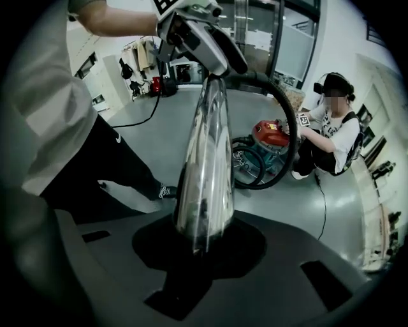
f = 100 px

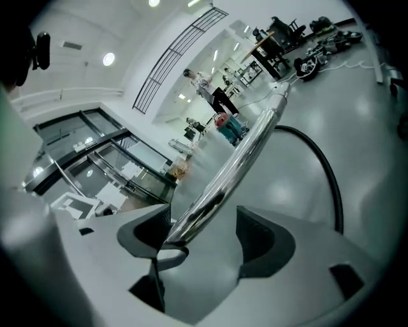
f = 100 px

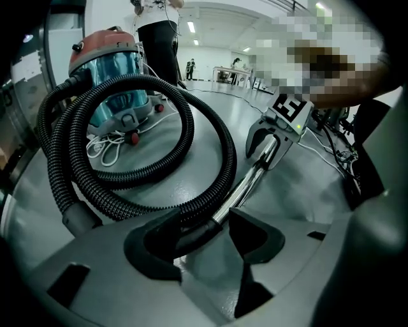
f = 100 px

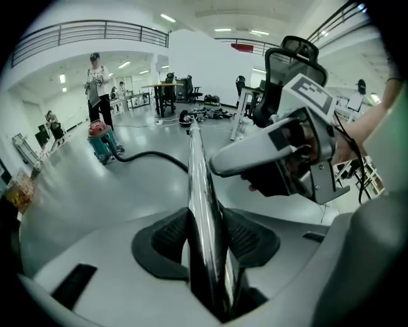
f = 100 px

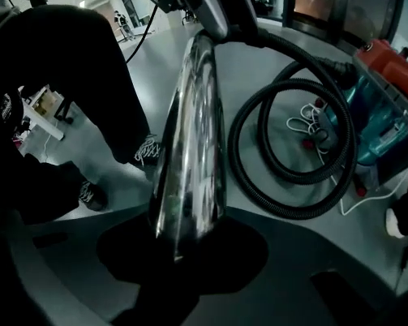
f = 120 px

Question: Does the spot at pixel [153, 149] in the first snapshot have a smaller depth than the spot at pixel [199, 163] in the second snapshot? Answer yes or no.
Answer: yes

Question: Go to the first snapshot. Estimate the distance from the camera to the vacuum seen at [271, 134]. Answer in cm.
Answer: 57.2 centimetres

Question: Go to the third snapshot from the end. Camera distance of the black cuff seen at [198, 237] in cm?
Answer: 13.5 centimetres

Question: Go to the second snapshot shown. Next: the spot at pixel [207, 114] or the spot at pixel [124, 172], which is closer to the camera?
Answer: the spot at pixel [124, 172]

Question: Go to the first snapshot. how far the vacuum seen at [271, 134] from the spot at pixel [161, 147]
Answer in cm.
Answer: 108.7 centimetres

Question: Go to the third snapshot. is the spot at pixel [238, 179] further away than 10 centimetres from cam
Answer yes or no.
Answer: yes

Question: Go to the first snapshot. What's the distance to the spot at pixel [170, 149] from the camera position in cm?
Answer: 106.0 centimetres

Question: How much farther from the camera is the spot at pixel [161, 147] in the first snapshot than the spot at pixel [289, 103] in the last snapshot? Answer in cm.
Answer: 55.7 centimetres

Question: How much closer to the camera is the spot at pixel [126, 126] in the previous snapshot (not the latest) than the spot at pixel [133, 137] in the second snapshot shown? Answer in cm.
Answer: 151.0 centimetres

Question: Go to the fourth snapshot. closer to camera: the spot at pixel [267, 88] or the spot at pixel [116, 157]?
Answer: the spot at pixel [267, 88]

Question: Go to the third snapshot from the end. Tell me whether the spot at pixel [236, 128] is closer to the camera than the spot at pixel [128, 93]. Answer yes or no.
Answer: no

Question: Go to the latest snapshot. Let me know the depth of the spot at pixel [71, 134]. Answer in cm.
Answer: 63.6 centimetres

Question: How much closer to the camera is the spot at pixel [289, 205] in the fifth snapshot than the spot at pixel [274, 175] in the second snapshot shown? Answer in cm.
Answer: 20.9 centimetres

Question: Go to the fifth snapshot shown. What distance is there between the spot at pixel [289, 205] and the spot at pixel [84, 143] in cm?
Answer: 109.9 centimetres

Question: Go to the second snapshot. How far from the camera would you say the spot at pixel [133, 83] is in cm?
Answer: 329.8 centimetres

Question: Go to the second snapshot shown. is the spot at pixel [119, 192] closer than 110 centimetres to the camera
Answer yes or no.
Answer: no

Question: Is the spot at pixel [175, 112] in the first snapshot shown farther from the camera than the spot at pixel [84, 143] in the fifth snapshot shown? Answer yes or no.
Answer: yes

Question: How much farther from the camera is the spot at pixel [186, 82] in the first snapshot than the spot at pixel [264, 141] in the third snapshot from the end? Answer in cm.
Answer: 195.6 centimetres

